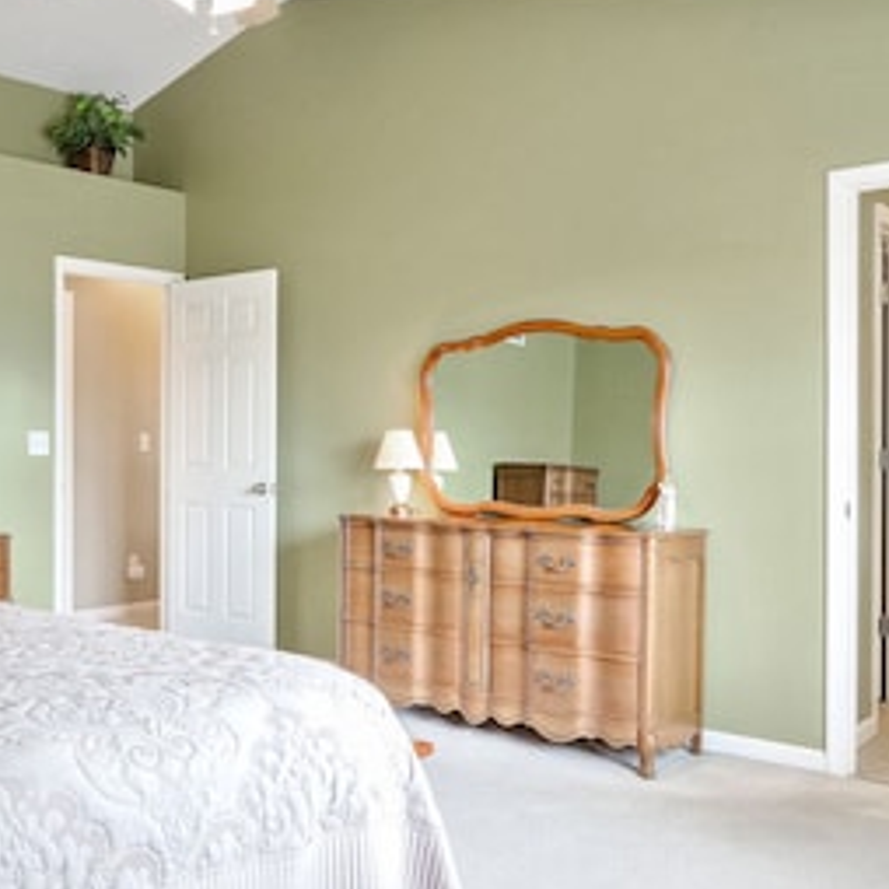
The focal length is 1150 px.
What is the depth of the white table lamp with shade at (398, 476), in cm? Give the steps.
Edges: (385, 431), (410, 511)
Real span ≈ 36.5 cm
Span in the image = sqrt((410 - 385)^2 + (511 - 431)^2) = 84 px
Depth = focal length * real span / span in the image = 1150 * 36.5 / 84 = 499.7 cm
